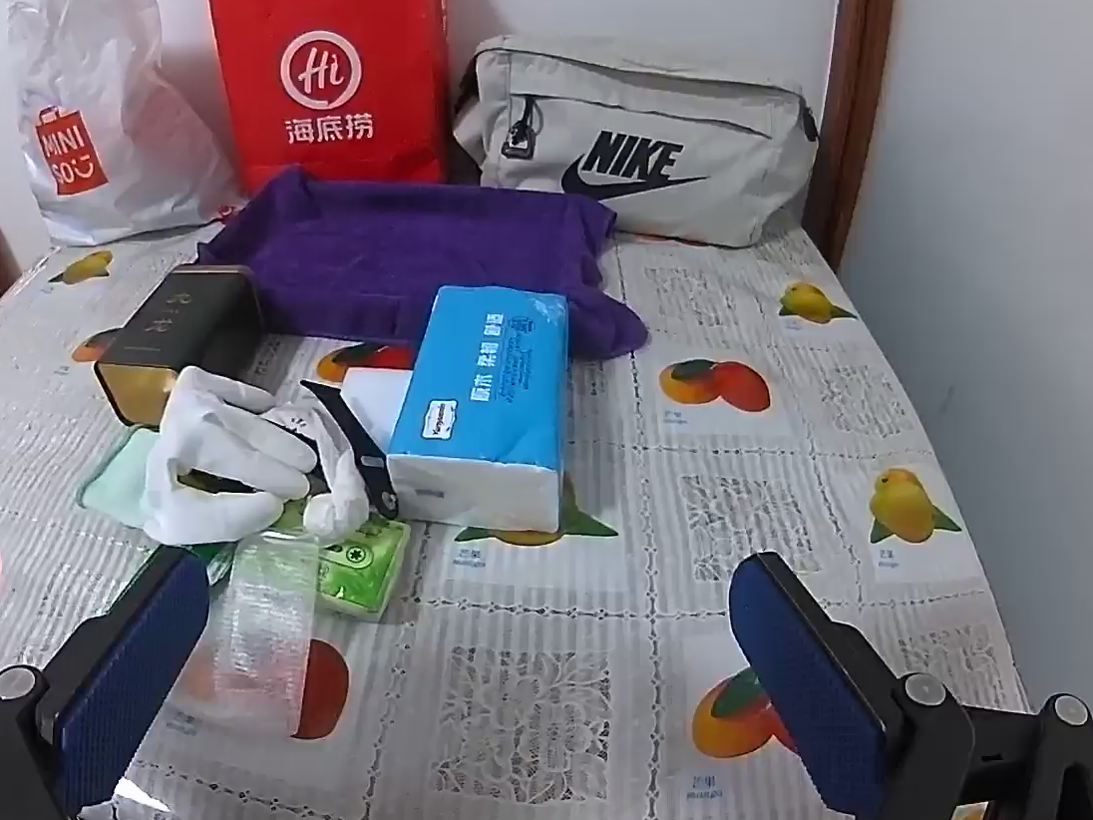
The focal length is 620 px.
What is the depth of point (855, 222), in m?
0.679
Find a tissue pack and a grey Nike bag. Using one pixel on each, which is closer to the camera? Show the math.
Tissue pack: pixel (477, 444), depth ≈ 30.7 cm
Grey Nike bag: pixel (693, 151), depth ≈ 53.5 cm
Comparison: 30.7 < 53.5
Closer: tissue pack
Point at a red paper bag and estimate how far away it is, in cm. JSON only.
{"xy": [333, 47], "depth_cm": 53.8}
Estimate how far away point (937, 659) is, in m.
0.241
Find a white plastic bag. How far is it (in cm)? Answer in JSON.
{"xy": [122, 160], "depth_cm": 53.4}
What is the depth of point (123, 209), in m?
0.577
